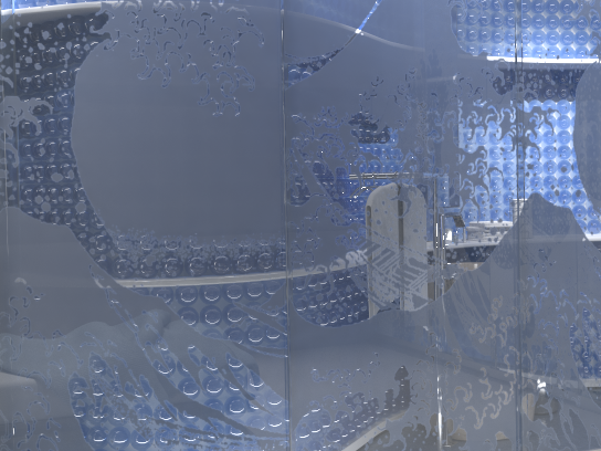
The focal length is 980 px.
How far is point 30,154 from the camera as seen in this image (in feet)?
11.1

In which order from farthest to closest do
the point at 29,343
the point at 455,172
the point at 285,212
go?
the point at 455,172, the point at 285,212, the point at 29,343

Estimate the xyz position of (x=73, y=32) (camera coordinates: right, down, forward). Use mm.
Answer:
(-779, -664, 3422)

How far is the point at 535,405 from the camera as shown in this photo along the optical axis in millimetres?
4170

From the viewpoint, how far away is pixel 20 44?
11.0ft

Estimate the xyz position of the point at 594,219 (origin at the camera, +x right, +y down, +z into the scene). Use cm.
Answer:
(130, -3, 426)

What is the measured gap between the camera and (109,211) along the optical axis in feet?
11.5

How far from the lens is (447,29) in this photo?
3969 millimetres

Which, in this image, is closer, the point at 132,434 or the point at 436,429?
the point at 132,434

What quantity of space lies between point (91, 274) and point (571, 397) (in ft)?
7.04

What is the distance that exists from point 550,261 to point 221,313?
4.84 ft

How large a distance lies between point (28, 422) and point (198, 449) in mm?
615

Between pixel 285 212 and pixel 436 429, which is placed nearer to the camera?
pixel 285 212

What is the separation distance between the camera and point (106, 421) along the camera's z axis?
3.51 metres

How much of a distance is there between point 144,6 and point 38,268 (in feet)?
3.24

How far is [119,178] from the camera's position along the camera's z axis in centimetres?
350

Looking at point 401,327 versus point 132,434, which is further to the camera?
point 401,327

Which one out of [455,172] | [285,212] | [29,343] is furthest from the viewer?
[455,172]

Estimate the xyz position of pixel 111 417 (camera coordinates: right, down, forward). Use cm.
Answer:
(-66, 67, 352)

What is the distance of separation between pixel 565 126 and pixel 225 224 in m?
1.58

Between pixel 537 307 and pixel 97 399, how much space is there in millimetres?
1863

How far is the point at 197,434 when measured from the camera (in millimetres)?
3641

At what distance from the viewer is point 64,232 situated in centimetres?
344
